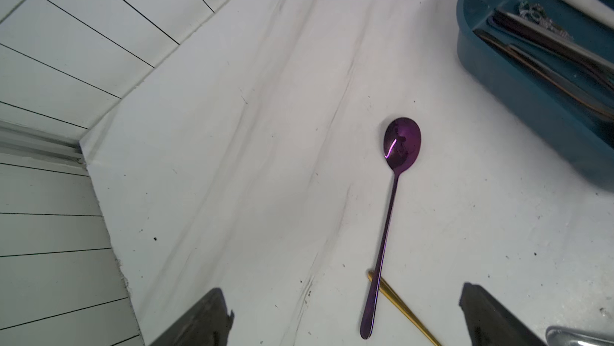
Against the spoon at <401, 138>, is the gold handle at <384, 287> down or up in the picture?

Down.

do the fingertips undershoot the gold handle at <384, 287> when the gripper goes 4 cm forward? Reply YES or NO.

YES.

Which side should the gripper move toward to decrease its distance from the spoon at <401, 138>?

Right.

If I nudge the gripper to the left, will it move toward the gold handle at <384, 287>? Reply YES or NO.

NO.

